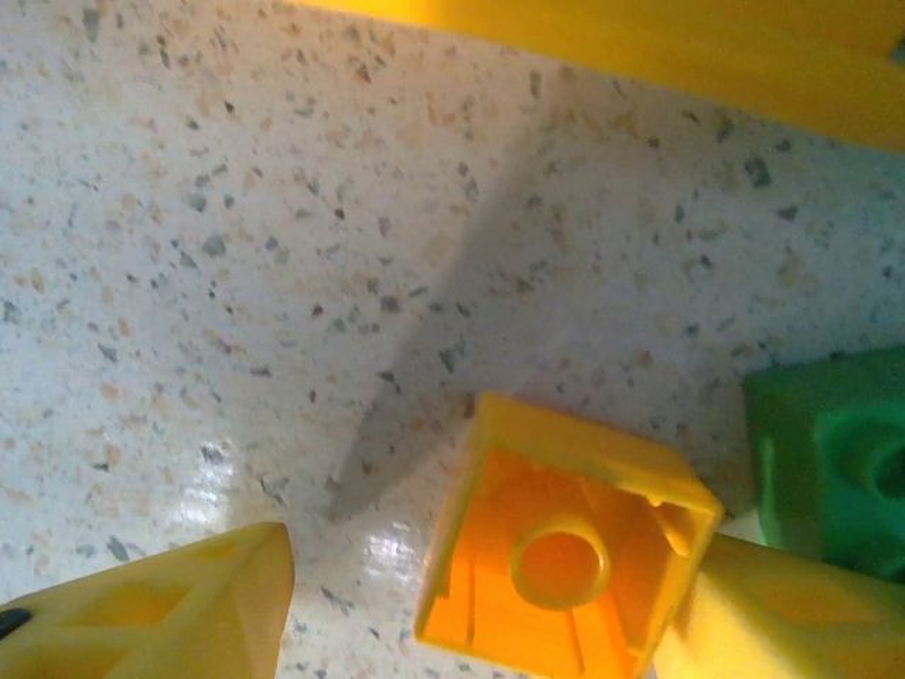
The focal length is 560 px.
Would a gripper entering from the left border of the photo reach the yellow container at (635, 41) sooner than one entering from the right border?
No
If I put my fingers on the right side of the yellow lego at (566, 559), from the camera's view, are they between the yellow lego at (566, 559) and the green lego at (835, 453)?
Yes
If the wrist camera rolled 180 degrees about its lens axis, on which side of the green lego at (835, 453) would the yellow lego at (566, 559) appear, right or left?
Right
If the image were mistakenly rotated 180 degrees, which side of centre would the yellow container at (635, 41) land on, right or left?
Left
